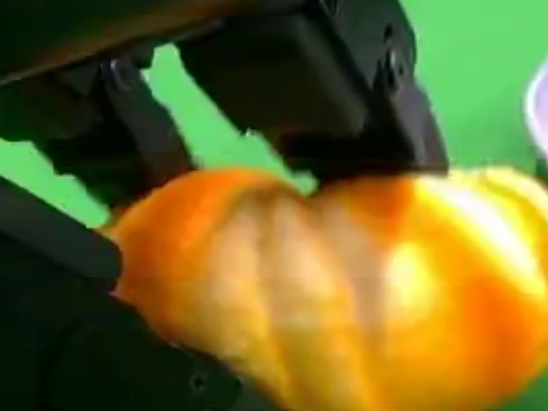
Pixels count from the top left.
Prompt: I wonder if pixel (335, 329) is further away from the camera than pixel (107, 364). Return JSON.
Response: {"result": true}

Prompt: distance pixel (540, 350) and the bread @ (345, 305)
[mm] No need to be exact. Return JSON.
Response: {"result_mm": 36}

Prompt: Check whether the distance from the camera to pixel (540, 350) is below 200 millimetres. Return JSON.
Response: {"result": true}

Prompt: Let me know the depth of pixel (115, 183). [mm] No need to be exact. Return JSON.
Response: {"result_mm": 168}

